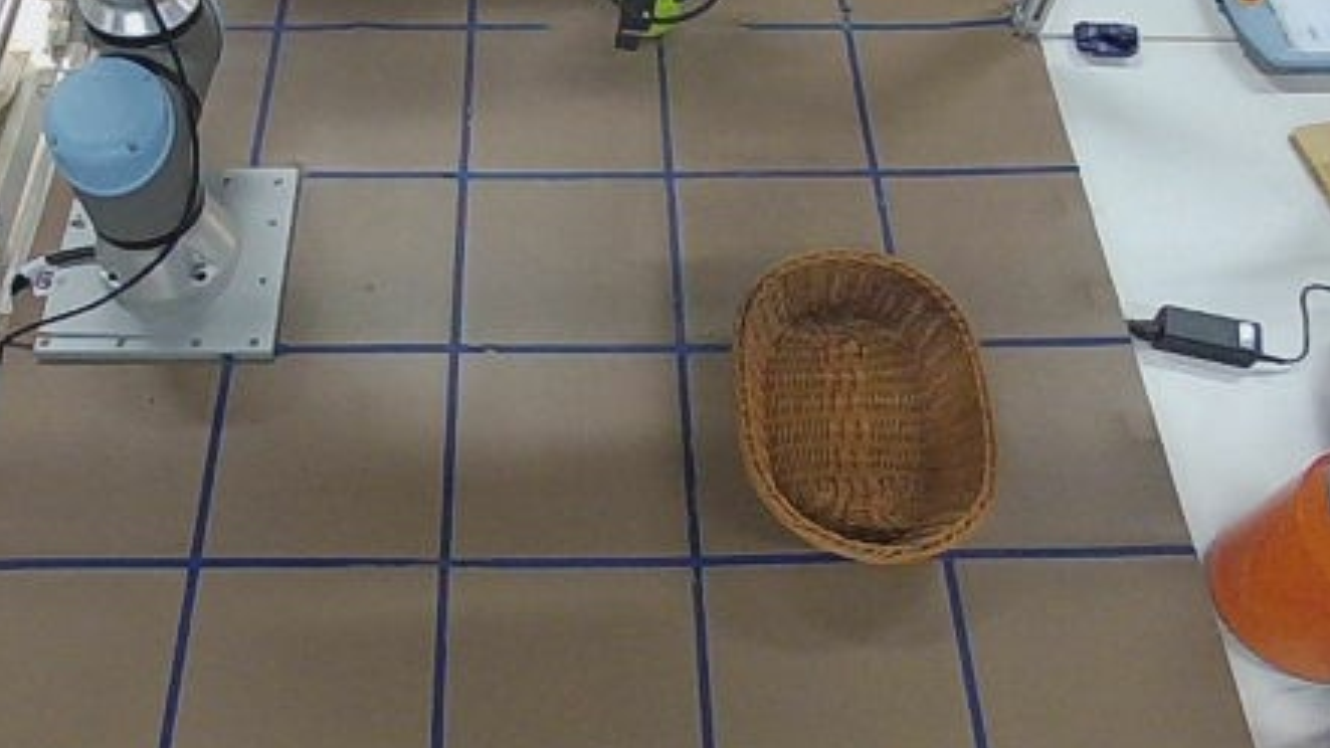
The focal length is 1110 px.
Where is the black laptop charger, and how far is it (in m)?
(1228, 339), 1.245 m
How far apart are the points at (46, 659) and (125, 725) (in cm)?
10.4
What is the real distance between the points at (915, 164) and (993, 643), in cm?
57.5
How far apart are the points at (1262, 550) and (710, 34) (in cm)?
85.1
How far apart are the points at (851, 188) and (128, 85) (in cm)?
78.4
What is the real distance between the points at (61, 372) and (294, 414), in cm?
25.5
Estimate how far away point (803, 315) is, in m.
1.182
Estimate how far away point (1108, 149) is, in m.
1.417
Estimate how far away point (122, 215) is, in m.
1.075
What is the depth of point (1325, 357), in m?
1.250
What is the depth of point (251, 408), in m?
1.151
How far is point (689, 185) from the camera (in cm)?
129.3
